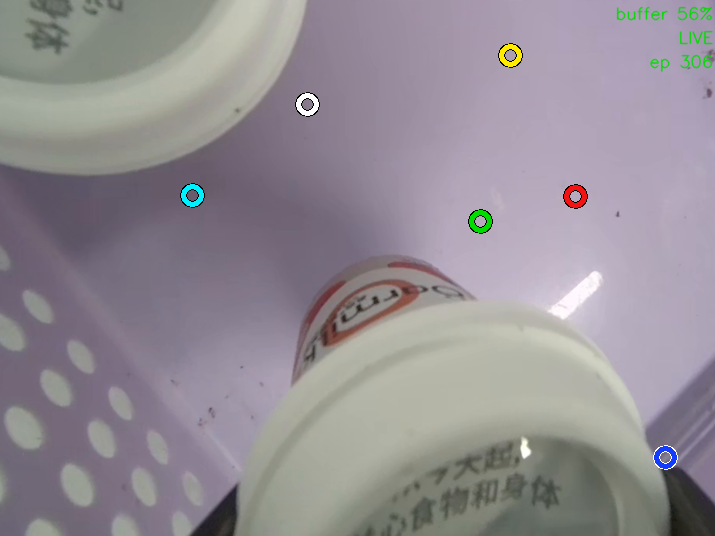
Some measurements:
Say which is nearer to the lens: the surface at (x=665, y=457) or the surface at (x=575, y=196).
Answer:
The surface at (x=575, y=196).
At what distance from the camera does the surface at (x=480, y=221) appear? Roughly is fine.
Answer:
18 centimetres.
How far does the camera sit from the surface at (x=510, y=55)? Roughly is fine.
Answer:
16 centimetres.
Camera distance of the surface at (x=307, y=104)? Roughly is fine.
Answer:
15 centimetres.
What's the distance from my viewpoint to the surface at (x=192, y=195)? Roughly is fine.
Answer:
15 centimetres.
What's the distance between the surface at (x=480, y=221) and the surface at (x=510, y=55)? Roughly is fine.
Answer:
5 centimetres.
